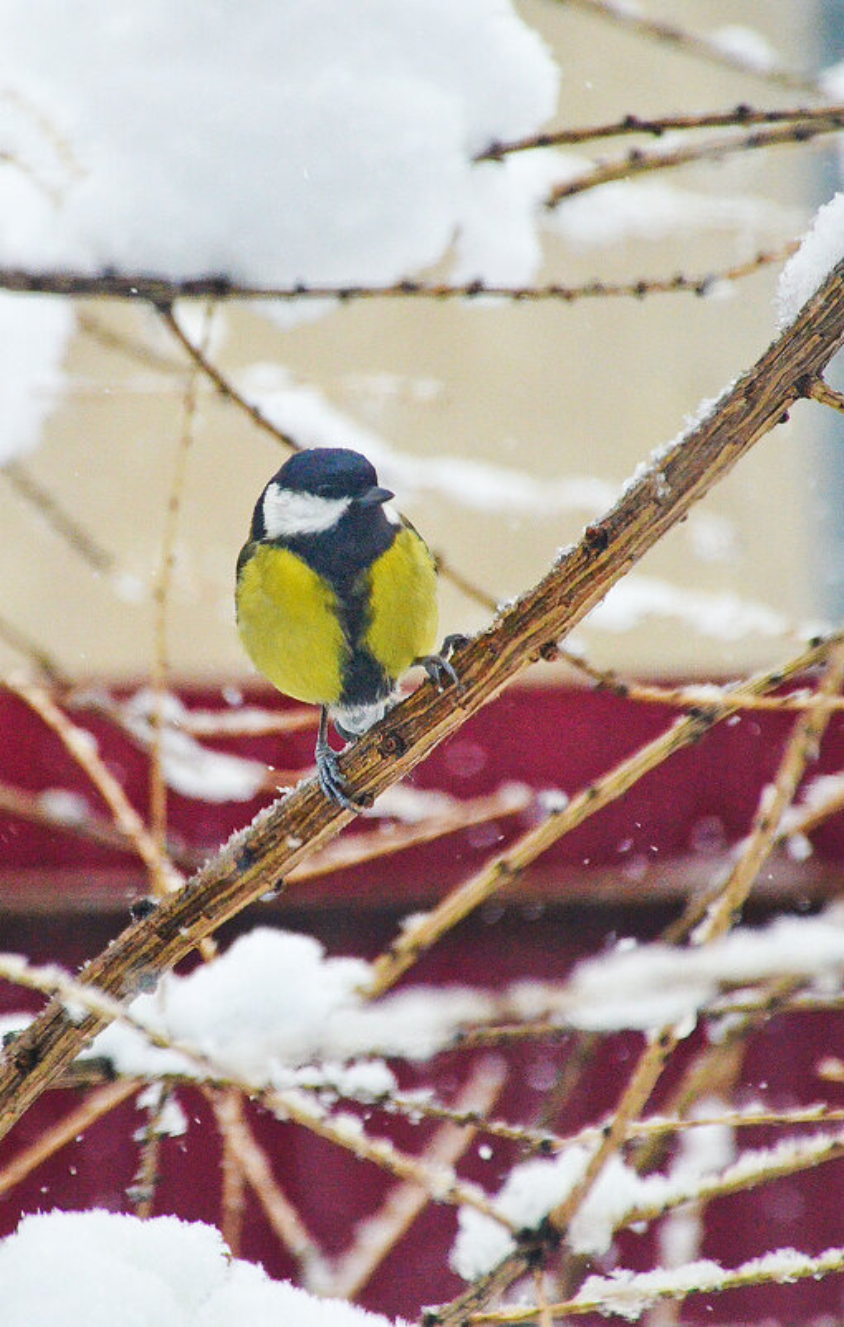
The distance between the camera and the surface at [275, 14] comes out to 50.1 centimeters.
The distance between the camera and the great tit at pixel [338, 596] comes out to 52.6 centimeters.
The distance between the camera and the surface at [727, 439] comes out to 38.6 centimeters.
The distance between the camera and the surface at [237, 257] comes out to 47.5 centimeters.
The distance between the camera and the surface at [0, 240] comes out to 49.1 centimeters.
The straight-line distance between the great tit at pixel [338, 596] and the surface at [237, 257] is 9.8 centimeters.
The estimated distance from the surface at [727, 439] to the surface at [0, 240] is 20.6 centimeters.
